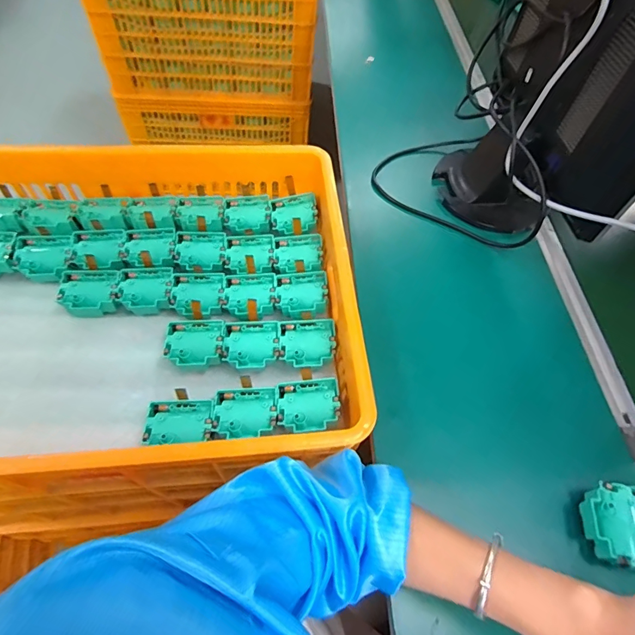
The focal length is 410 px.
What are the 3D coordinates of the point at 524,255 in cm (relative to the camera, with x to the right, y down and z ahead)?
(30.7, -9.2, 61.0)

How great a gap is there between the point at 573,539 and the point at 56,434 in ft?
1.916

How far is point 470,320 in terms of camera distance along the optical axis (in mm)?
572

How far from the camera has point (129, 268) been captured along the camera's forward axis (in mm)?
601

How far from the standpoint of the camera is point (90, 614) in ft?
0.578

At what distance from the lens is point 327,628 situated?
53.8 cm

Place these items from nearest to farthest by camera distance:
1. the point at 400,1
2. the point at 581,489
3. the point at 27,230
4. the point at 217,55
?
the point at 581,489 → the point at 27,230 → the point at 400,1 → the point at 217,55

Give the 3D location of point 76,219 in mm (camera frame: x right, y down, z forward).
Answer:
(-367, -150, 626)

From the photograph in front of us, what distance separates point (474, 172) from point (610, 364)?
356mm

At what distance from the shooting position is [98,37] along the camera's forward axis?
1.169 metres

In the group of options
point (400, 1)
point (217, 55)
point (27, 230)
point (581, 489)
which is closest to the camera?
point (581, 489)

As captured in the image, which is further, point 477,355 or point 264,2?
point 264,2

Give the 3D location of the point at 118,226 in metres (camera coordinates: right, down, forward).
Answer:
(-0.305, -0.140, 0.631)

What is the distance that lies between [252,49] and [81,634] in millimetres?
1448

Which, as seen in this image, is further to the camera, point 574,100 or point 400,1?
point 400,1

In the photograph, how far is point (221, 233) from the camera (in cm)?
64.5

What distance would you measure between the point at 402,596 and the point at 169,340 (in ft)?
1.277

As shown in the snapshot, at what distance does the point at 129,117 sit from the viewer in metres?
1.390

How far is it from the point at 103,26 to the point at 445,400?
134.7cm

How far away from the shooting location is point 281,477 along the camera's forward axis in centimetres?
34.4

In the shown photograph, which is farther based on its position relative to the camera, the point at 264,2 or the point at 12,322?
the point at 264,2

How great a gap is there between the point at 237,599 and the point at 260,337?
349 millimetres

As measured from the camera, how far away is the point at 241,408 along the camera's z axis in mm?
485
